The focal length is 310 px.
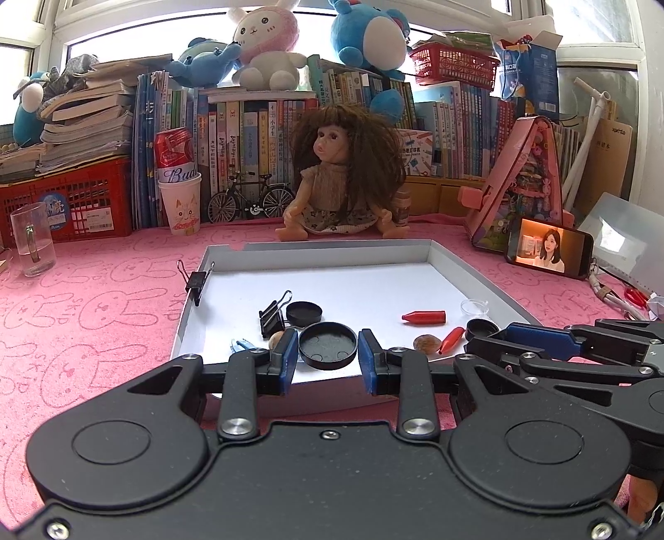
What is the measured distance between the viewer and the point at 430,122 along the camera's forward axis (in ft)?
1.947

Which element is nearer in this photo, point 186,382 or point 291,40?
point 186,382

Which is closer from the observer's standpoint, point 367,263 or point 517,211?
point 367,263

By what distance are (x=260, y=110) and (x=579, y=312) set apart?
24.45 inches

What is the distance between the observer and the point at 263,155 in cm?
56.6

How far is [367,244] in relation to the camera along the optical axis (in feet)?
1.299

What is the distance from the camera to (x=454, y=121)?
59.1 centimetres

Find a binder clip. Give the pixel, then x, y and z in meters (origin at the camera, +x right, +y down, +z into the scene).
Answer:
(271, 317), at (-0.050, 0.047, 0.260)

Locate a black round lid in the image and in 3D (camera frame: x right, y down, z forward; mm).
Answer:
(328, 345), at (-1, 45, 165)

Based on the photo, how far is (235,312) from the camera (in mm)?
285

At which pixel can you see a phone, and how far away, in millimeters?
[548, 251], 415 millimeters

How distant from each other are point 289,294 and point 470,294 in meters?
0.205

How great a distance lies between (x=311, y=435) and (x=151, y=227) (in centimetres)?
58.3

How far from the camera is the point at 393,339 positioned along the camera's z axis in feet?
0.866

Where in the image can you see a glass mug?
(32, 245)

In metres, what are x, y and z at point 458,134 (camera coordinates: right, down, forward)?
(0.286, -0.285, 0.606)

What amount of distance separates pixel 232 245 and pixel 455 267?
32.1 centimetres

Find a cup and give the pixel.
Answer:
(179,207)

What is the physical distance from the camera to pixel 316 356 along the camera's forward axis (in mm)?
159

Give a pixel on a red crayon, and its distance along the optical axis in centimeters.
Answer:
(424, 317), 28.5 centimeters

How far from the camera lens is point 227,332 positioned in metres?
0.256

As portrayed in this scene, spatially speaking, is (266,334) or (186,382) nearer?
(186,382)

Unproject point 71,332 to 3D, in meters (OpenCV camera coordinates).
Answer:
(-0.258, 0.070, 0.223)
